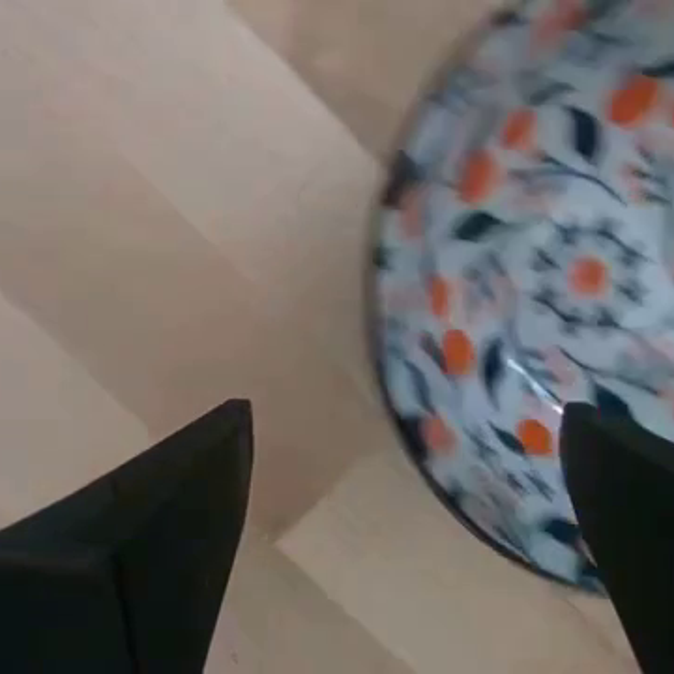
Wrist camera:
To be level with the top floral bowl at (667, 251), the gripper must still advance 2.1in.
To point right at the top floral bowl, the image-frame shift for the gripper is up.
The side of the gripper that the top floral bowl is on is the right.
